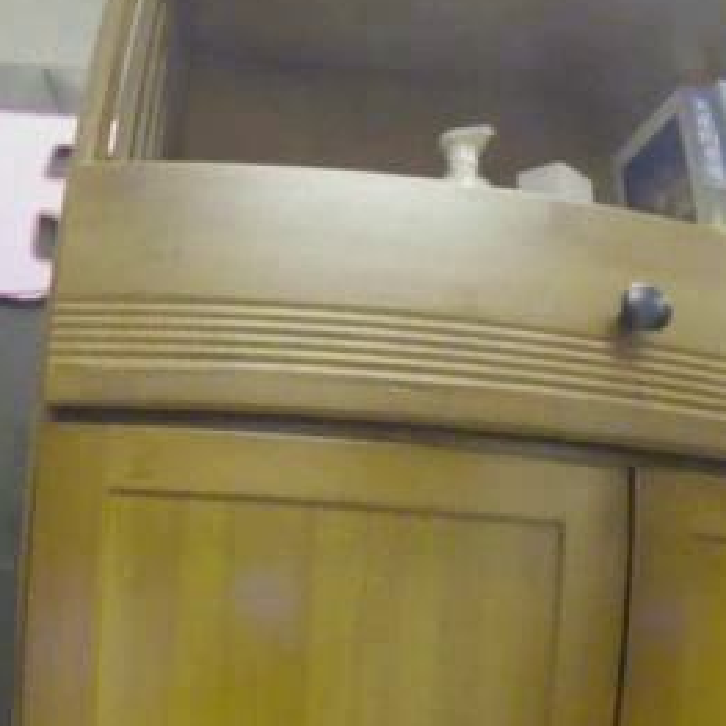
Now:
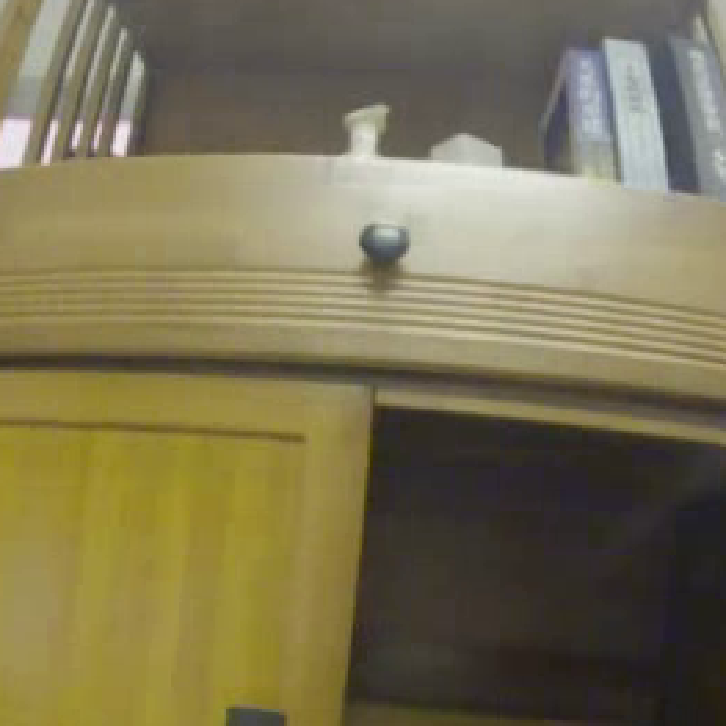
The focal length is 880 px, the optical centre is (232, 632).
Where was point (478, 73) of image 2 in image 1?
[531, 96]
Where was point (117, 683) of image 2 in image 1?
out of view
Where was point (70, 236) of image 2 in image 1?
[242, 259]
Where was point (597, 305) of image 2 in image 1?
out of view
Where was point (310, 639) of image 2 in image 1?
out of view
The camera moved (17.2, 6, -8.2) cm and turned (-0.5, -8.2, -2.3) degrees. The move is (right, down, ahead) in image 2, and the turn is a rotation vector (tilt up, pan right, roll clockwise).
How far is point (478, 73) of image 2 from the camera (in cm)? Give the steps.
In image 1: (531, 96)
Lens distortion: too large to triangulate
Estimated depth ≈ 75.2 cm
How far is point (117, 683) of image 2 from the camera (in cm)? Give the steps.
In image 1: out of view, so can't triangulate
Estimated depth ≈ 47.3 cm
